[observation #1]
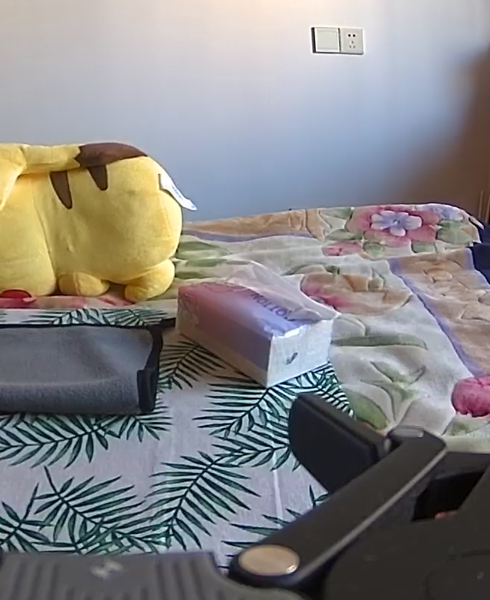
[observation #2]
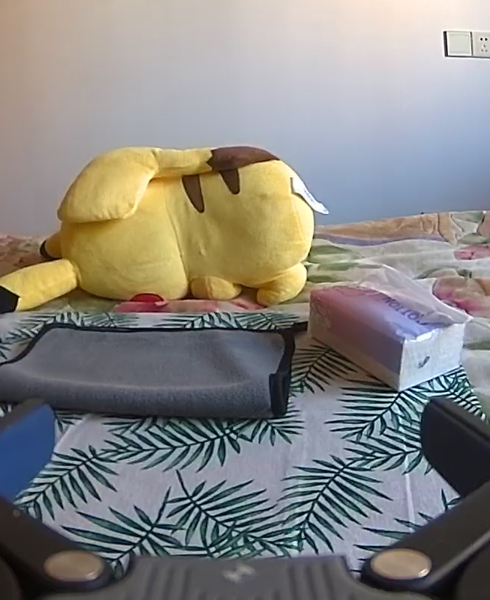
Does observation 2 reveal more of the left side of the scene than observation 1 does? yes
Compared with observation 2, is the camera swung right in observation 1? yes
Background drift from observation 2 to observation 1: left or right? left
